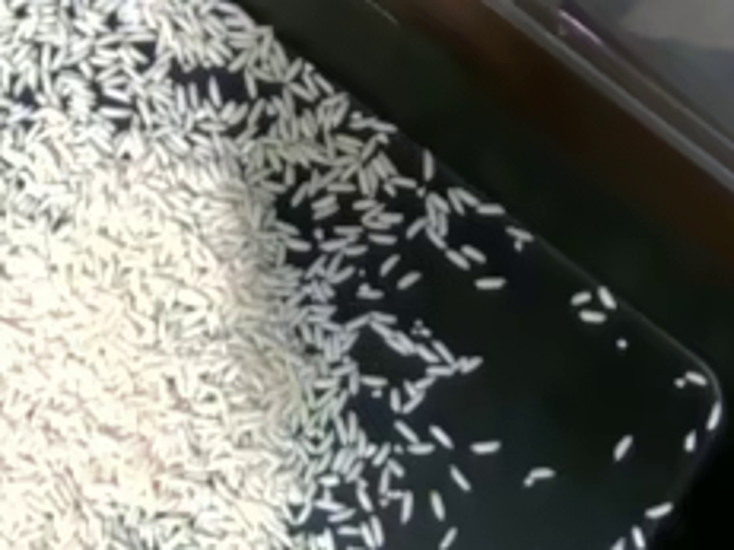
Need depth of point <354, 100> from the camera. about 9.4 in
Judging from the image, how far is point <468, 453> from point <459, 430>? about 0.2 in
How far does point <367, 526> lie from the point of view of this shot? about 9.5 in
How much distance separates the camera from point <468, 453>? about 9.7 in
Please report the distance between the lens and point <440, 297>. about 9.6 in
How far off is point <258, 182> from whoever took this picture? about 9.3 in
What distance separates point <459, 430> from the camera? about 9.6 in
